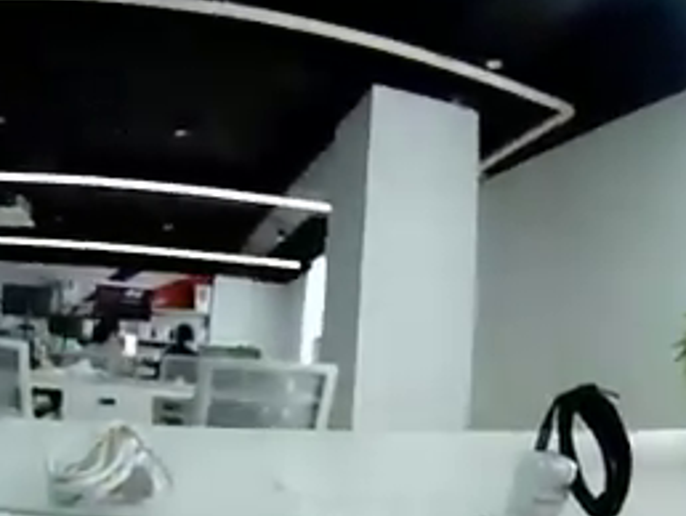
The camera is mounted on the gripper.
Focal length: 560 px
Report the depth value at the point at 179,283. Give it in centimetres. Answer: It's about 519.0 centimetres away.
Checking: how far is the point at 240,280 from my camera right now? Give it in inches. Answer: The point at 240,280 sits about 210.6 inches away.
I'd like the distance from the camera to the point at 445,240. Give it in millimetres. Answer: Around 3287 millimetres.
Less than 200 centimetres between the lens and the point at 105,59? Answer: no
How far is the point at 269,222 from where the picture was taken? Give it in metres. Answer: Roughly 5.351 metres from the viewpoint.
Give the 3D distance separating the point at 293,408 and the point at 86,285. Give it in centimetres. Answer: It comes to 400.4 centimetres.
